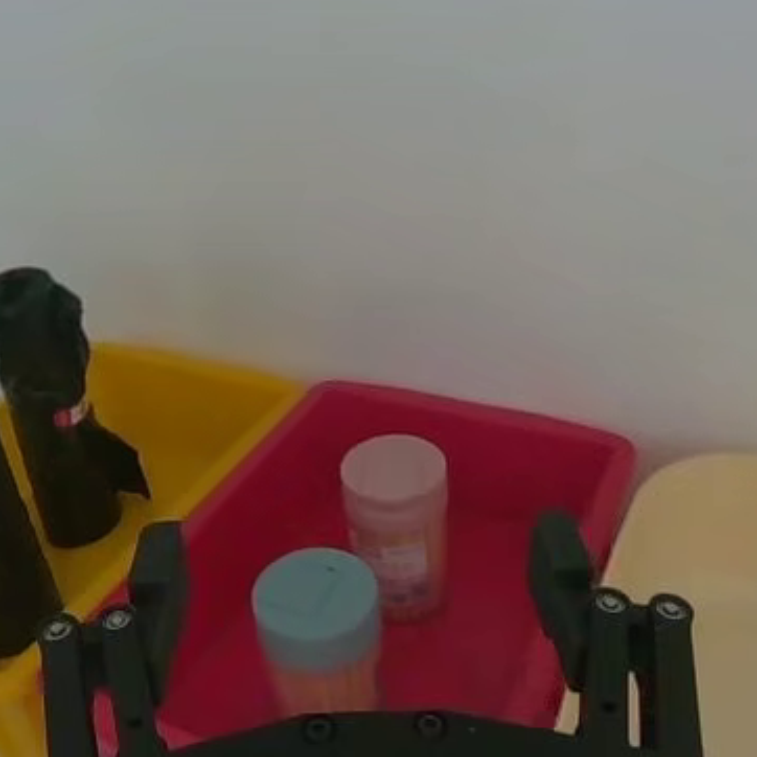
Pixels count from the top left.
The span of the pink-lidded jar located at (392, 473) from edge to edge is 44 millimeters.
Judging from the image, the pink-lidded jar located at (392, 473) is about 89 millimeters long.
